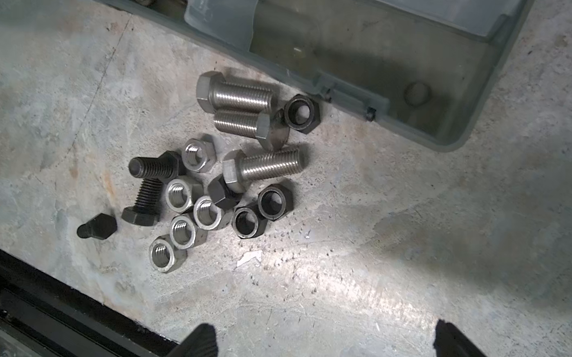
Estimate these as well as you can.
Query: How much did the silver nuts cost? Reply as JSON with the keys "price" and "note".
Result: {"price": null, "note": "The price can't be told from the photo."}
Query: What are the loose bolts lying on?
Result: The loose bolts are lying on a grey, scuffed flat surface.
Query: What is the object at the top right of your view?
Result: It is a grey, see-through plastic container.
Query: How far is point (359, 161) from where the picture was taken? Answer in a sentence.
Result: Point (359, 161) sits about 6.7 inches away.
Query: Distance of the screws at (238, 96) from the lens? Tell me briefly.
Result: Close to 7.3 inches.
